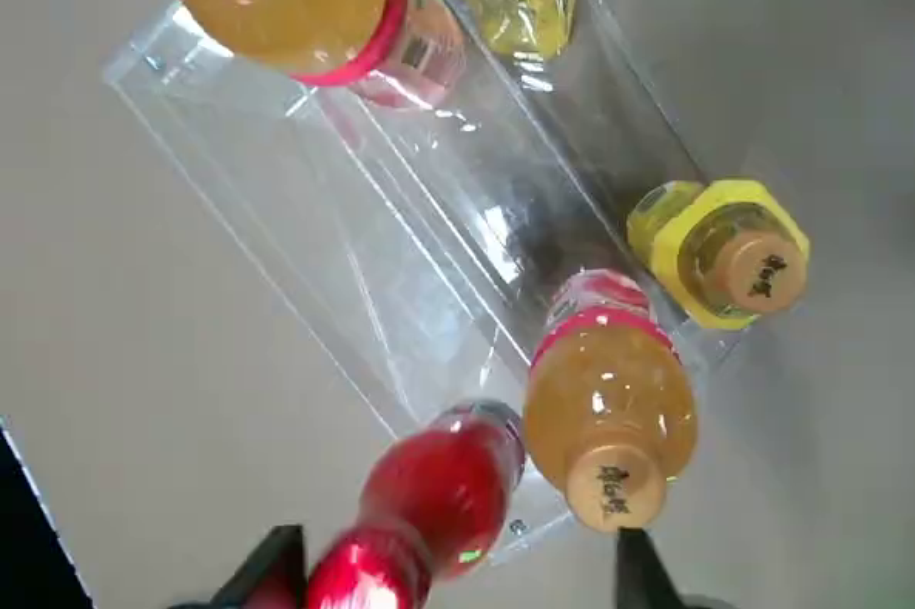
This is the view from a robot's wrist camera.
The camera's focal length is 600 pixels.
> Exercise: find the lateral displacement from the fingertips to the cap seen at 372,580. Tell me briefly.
Best guess: 0.017 m to the left.
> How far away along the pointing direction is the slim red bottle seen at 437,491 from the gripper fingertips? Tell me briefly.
Roughly 0.018 m.
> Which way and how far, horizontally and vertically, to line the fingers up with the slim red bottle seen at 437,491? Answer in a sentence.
It needs 0.009 m to the left and 0.008 m up.
